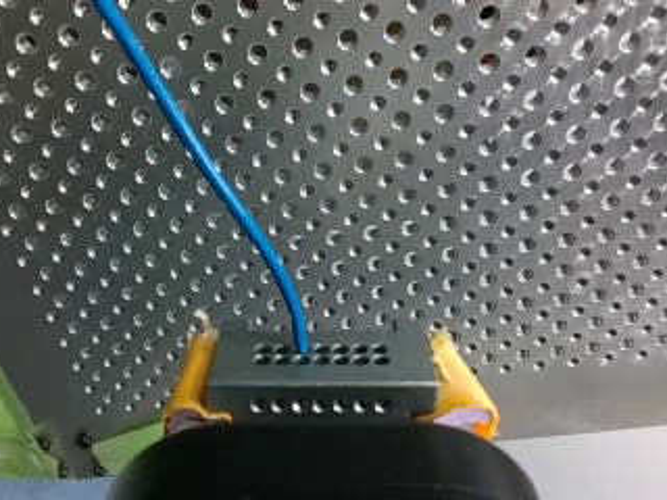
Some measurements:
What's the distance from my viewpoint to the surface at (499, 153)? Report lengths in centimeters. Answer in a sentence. The estimated depth of the surface at (499, 153) from the camera is 30.9cm.
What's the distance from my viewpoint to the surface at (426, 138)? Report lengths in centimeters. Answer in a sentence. The estimated depth of the surface at (426, 138) from the camera is 30.7cm.
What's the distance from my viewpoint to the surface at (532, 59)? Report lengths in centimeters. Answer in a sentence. The estimated depth of the surface at (532, 59) from the camera is 28.5cm.
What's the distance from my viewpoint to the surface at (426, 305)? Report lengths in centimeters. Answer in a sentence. The estimated depth of the surface at (426, 305) from the camera is 36.1cm.
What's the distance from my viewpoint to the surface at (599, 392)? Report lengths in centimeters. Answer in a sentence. The estimated depth of the surface at (599, 392) from the camera is 40.3cm.
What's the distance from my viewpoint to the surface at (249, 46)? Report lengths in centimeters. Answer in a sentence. The estimated depth of the surface at (249, 46) from the camera is 27.8cm.
